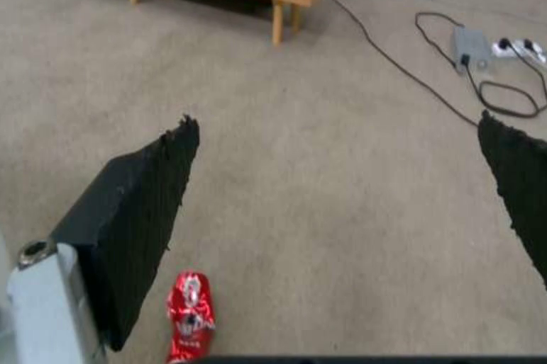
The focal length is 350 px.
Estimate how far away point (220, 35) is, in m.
1.38
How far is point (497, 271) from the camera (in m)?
0.71
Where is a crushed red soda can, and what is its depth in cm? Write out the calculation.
Pixel: (188, 304)
Edges: (168, 317), (214, 318)
Size in the image = sqrt((214 - 168)^2 + (318 - 317)^2) = 46 px
True size: about 7.0 cm
Distance = focal length * true size / size in the image = 350 * 7.0 / 46 = 53.3 cm
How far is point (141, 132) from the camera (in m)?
0.92
